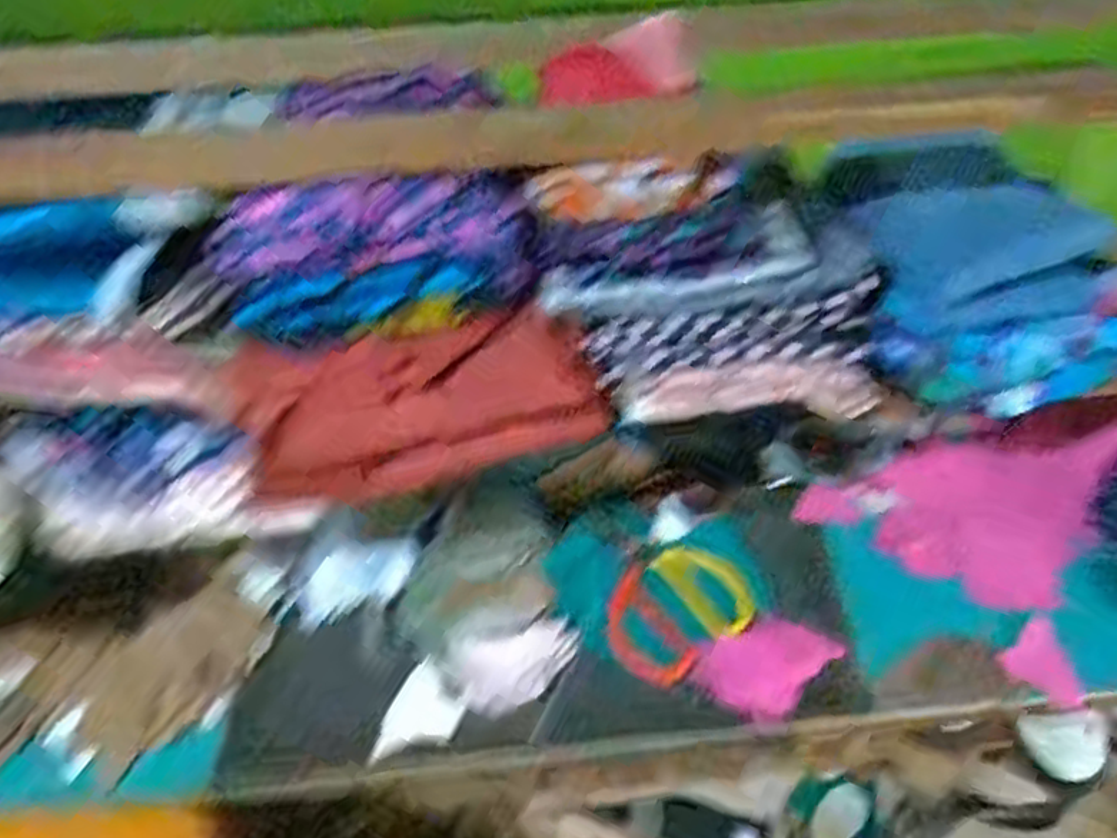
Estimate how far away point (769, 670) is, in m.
0.78
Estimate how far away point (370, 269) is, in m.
0.56
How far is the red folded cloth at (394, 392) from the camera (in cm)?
60.8
